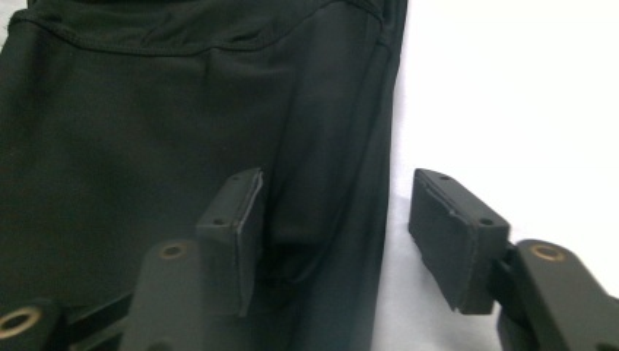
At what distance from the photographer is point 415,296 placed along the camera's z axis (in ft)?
0.373

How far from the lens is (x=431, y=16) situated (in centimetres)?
16.9

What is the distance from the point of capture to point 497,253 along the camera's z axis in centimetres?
7.1

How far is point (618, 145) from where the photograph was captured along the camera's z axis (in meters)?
0.128

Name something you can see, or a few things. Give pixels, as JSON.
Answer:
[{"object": "cloth", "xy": [148, 123]}]

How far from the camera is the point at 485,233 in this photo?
69 mm

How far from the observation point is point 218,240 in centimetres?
6.9

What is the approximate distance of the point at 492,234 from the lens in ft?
0.227

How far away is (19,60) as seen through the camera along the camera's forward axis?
167 millimetres

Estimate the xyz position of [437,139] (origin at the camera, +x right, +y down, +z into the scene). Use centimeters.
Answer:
(5.8, -1.7, 14.3)

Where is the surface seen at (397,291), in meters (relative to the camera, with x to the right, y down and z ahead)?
(0.030, 0.039, 0.106)
